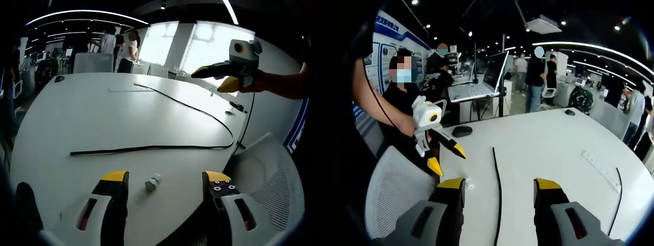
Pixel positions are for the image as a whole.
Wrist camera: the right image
Input: distance from camera to the spot at <475, 178>?
Output: 30.9 cm
Input: Is the spot at <532, 177> nearer to the camera than the spot at <468, 195>, or the other way round?
Output: The spot at <468, 195>
Input: camera to the spot at <571, 110> distance pls
Output: 75.9 cm
Input: i need the depth for the gland at <470, 183>
Output: 29.0 cm
Input: the spot at <514, 48> further from lens than the spot at <525, 195>
(Y/N)
Output: Y
